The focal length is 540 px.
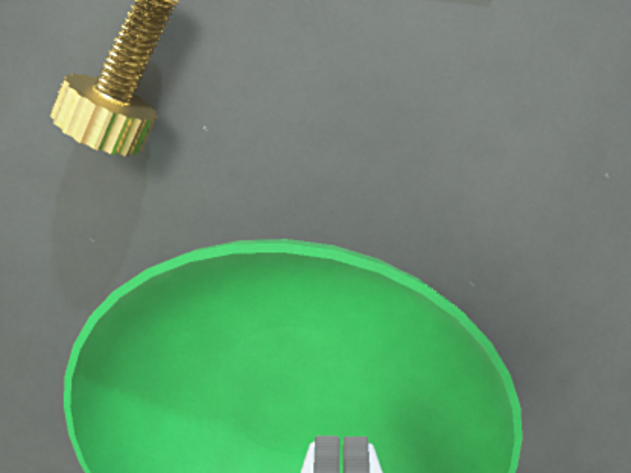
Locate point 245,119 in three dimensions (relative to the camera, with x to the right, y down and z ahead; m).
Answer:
(-0.027, -0.045, 0.203)

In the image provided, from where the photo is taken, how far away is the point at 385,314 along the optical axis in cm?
21.3

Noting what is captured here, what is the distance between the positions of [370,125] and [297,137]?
1.11 inches

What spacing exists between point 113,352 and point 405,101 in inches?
6.03

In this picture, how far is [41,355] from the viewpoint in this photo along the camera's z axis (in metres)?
0.248

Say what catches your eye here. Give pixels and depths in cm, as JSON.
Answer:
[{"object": "bolt", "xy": [108, 99], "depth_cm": 17.8}, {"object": "bowl", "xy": [274, 373], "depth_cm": 23.4}]

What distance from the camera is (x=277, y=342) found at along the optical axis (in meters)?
0.229

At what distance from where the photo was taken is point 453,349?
20.2 cm

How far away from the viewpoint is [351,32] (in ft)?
0.623

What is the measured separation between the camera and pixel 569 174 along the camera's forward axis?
0.658ft

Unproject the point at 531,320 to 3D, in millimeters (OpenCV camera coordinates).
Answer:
(94, 38, 222)

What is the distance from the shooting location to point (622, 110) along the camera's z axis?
0.624 ft

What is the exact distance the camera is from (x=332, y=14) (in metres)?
0.188
